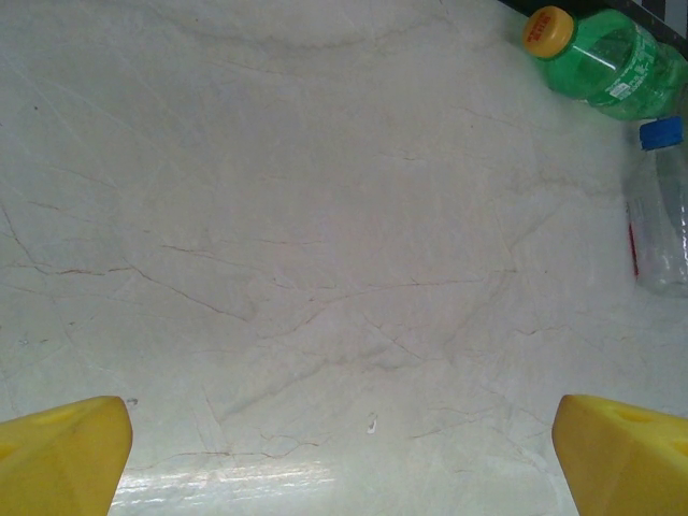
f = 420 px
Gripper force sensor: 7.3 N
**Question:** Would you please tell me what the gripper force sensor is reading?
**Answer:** The gripper force sensor reads 7.3 N.

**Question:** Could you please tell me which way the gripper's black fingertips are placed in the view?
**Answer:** The gripper's fingertips are actually yellow, and they are in the lower left and lower right corners.

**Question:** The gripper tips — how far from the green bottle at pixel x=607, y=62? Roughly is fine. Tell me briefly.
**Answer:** The green bottle at pixel x=607, y=62 is located 326 mm from the end effector's fingertips.

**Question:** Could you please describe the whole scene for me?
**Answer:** The camera looks down on a pale, marble-like surface with thin reddish-brown veins and a patch of reflected light near the bottom. Two plastic bottles lie toward the upper right, one green and one clear. The yellow tips of the gripper show in the two lower corners.

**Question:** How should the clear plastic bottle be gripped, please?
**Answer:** Gently, to avoid crushing its thin sides.

